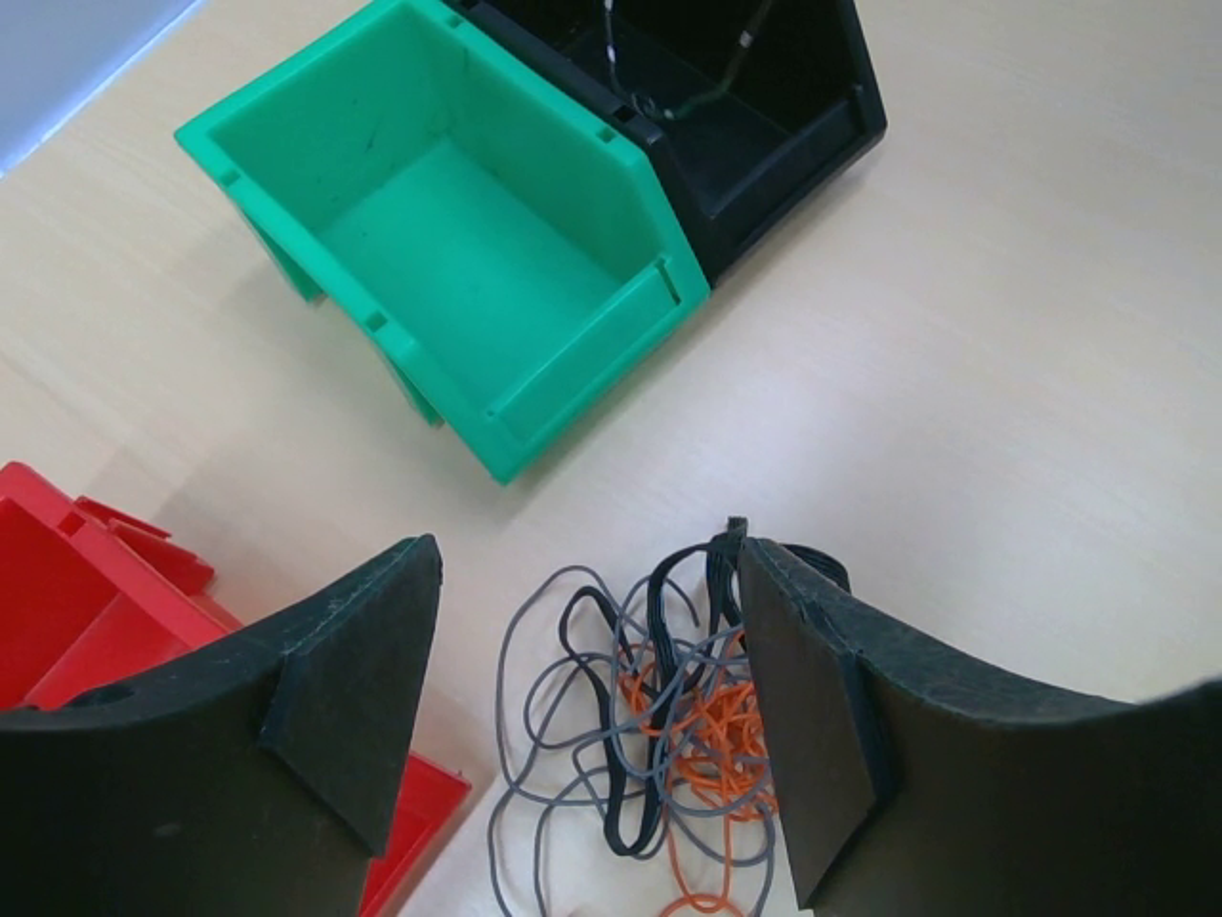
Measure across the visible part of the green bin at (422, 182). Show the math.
True size ≈ 18.3 cm
Opposite edges: (310, 48), (617, 378)
Size in the image = sqrt((617 - 310)^2 + (378 - 48)^2) = 451 px
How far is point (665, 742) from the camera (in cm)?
26.2
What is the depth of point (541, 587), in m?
0.30
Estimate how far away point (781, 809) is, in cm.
11.6
